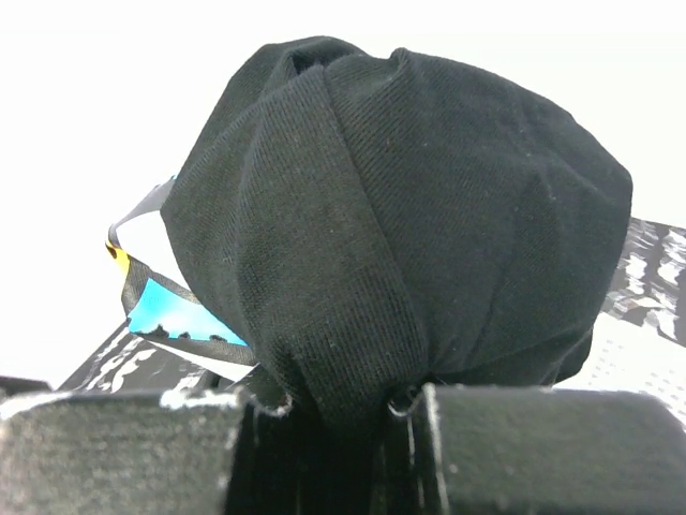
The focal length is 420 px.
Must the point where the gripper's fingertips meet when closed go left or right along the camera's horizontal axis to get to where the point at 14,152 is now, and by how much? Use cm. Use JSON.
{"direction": "left", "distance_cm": 47.1}

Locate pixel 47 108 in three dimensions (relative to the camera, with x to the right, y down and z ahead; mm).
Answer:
(-435, -222, 602)

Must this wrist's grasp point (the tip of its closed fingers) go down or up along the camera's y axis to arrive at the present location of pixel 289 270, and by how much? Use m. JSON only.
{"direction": "up", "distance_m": 0.017}

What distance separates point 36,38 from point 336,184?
27.65 inches

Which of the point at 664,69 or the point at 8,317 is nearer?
the point at 664,69

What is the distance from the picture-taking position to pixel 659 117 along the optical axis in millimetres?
460

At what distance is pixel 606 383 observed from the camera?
0.454 metres

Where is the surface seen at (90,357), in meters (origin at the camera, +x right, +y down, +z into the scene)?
(-0.449, 0.167, 0.727)

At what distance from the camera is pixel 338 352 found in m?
0.082

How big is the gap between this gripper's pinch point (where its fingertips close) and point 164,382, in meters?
0.591

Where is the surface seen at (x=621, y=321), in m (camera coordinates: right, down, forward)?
(0.324, 0.070, 0.491)

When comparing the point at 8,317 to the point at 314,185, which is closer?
the point at 314,185

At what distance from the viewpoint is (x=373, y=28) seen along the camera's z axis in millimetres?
591

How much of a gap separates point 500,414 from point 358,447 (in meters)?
0.060

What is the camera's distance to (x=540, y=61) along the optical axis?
490mm

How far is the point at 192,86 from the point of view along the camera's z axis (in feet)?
2.452

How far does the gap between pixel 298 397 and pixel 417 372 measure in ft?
0.080

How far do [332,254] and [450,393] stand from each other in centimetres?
5.7

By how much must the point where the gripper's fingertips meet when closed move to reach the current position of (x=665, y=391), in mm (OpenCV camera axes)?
(332, 115, 282)

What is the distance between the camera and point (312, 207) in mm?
90

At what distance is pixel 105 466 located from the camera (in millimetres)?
31

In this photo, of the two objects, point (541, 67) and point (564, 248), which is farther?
point (541, 67)

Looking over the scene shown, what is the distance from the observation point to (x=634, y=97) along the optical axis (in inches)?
18.09

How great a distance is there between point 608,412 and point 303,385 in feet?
0.183

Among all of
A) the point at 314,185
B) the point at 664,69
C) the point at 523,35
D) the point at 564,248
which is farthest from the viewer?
the point at 523,35

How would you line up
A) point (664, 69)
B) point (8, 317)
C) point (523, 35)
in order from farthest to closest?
1. point (8, 317)
2. point (523, 35)
3. point (664, 69)

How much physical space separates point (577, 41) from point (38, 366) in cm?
90.5
